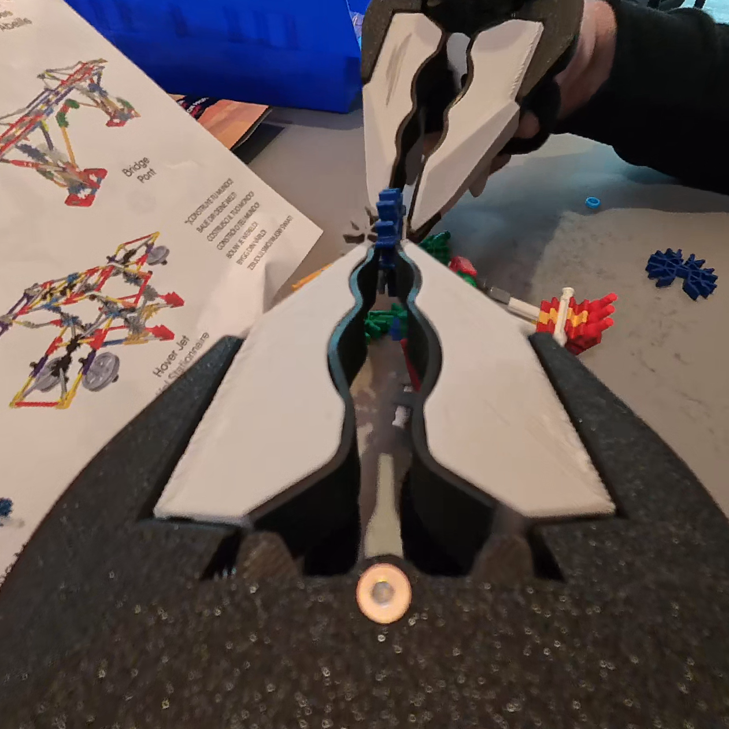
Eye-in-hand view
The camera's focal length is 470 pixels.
Which is nearer to the camera, would you say: the point at (90, 318) or the big blue plastic bin located at (198, 22)? Tell me briefly.
Answer:
It looks like the point at (90, 318) is nearer.
Which one is less deep in the scene, the point at (18, 381) or the point at (657, 105)? Tell me briefly.
Answer:
The point at (18, 381) sits closer.
How far from the big blue plastic bin located at (198, 22) is the point at (71, 244)? Tell me briefly.
Answer:
Around 33.1 centimeters.
Can you tell me which is farther away, the point at (633, 217) or the point at (33, 370)? Tell me briefly.
Answer:
I think the point at (633, 217).
distance from camera to the point at (71, 244)? Tell me briefly.
Answer:
The point at (71, 244) sits about 11.5 centimeters away.
